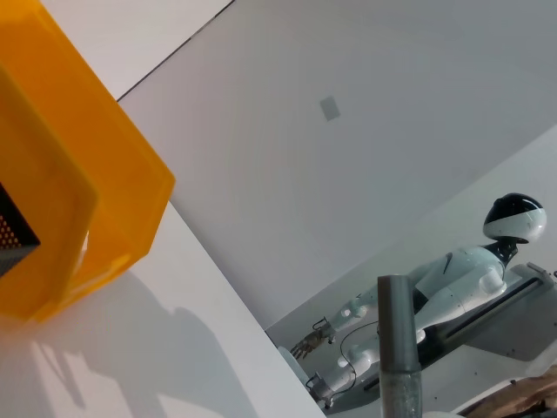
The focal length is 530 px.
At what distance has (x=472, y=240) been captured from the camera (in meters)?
2.417

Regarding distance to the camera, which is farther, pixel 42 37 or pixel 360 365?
pixel 360 365

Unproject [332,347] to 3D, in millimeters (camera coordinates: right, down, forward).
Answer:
(267, 608, 2380)

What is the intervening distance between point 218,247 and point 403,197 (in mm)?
280

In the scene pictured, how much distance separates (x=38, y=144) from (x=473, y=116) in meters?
0.585

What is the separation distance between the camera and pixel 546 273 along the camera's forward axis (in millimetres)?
1874

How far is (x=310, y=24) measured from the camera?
736 mm

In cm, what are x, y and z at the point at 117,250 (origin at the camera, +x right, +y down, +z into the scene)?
(-12.5, 3.2, 43.0)

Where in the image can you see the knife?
[399,349]

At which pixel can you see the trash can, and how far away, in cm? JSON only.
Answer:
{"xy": [70, 192], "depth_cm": 30.8}

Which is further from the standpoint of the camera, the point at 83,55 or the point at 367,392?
the point at 367,392

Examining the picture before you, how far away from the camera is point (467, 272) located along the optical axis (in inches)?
72.29

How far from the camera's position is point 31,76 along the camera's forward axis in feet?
1.435

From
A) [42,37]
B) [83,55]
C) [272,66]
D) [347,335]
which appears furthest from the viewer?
[347,335]

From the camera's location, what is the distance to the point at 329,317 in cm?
243.3

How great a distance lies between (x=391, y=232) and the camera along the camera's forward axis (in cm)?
75.5

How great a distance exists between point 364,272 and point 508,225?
725mm

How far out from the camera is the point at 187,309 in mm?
596

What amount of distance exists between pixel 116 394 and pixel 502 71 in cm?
61.2
